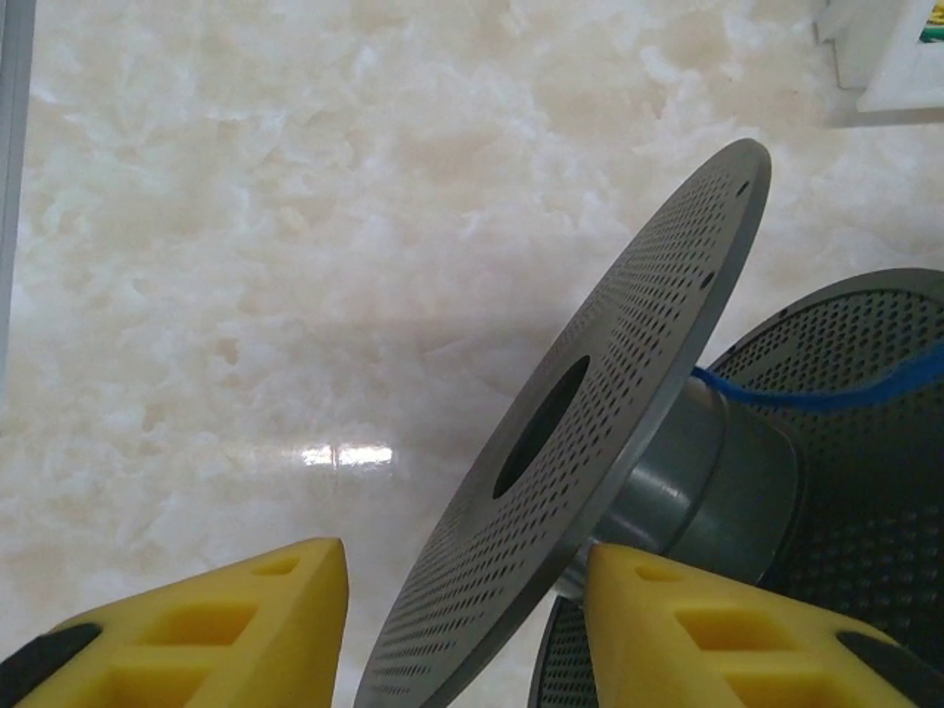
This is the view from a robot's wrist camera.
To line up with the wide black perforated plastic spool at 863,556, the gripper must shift right.
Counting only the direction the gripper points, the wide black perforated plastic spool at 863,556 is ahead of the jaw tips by 1.1 centimeters.
